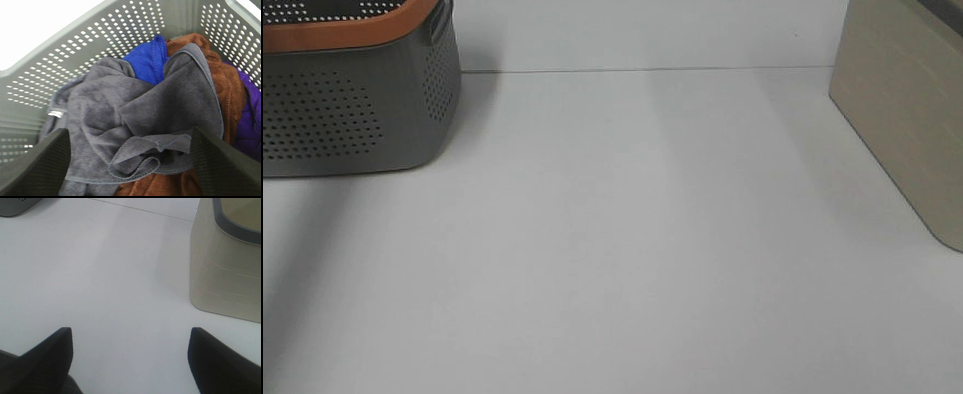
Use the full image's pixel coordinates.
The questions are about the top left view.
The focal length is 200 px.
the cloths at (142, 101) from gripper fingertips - 5.0 inches
